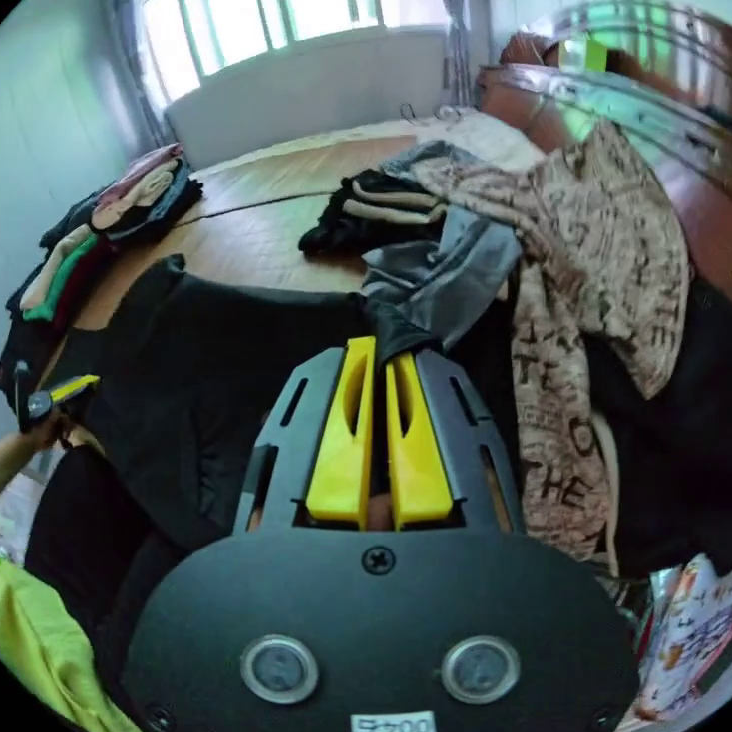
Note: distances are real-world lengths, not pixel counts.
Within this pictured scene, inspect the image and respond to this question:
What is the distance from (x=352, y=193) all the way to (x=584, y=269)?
489 millimetres

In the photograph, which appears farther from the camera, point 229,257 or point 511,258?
point 229,257

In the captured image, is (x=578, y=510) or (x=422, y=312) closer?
(x=578, y=510)

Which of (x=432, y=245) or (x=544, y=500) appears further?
(x=432, y=245)

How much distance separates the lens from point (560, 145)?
0.512 m

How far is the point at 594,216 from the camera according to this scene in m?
0.370

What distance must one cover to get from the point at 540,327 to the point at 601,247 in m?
0.264

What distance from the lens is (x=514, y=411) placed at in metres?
0.284

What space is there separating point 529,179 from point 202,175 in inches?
71.37

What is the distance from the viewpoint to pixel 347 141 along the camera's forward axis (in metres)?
1.122

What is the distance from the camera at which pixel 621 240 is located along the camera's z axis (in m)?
0.320

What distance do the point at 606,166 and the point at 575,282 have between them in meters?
0.388

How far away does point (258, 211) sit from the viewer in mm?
788

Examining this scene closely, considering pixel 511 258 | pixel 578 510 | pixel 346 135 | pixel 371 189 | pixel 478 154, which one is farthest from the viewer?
pixel 346 135

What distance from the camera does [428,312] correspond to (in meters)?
0.339

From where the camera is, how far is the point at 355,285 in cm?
50.8

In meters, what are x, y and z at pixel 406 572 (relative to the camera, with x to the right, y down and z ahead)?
(0.007, 0.040, 0.045)

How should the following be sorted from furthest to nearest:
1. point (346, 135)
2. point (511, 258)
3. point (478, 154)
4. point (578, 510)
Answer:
point (346, 135), point (478, 154), point (511, 258), point (578, 510)

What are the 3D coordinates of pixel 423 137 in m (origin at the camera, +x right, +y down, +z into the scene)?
(0.243, -1.035, 0.999)

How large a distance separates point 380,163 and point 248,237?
55.1 cm

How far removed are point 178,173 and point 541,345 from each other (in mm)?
1418

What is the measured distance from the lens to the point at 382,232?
0.509 meters

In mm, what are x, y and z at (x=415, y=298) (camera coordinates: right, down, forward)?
(64, -88, 355)
